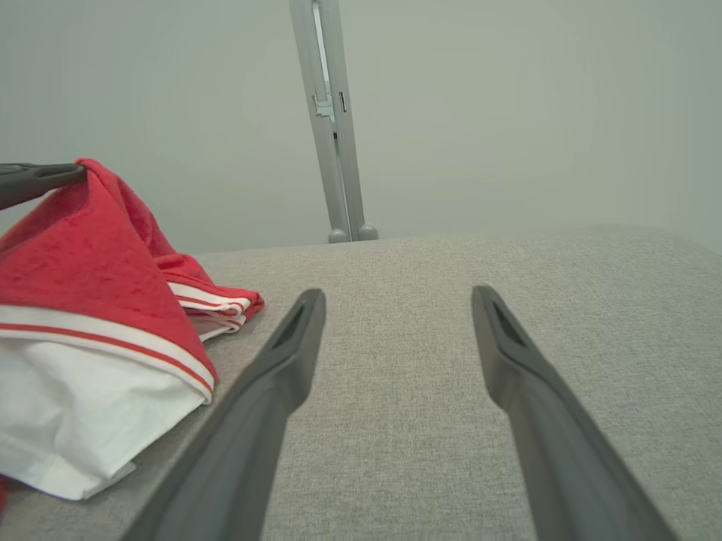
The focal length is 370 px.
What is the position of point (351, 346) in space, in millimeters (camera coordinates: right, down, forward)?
(-6, 57, 274)

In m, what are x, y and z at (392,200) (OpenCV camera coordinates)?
(0.059, -0.126, 0.670)

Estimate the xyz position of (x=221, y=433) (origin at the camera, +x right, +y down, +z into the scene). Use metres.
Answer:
(-0.025, 0.030, 0.068)

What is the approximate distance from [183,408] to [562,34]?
0.666 metres

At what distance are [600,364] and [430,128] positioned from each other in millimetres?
475

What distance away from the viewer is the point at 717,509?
15.9 cm

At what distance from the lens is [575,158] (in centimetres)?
61.3

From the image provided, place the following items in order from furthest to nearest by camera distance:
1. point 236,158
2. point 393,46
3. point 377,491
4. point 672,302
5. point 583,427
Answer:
point 236,158 → point 393,46 → point 672,302 → point 377,491 → point 583,427

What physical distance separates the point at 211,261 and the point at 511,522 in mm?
382

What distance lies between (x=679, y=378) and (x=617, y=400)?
0.052 metres

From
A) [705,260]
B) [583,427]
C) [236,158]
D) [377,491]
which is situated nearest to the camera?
[583,427]

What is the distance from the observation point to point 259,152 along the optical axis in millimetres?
642

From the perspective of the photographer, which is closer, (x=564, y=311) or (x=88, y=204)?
(x=88, y=204)

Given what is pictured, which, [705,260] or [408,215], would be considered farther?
[408,215]

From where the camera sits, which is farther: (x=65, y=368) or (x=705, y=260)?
(x=705, y=260)

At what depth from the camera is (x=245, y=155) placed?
0.646m

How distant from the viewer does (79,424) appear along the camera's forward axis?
18.8cm

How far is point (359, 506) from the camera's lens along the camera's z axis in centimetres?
18.2

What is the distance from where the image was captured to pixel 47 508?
0.198 metres

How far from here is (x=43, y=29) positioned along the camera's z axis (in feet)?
1.829

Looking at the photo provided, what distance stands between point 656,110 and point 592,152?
0.377 feet

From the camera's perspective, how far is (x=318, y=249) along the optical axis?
1.404 ft

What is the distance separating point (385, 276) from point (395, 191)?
34.1cm
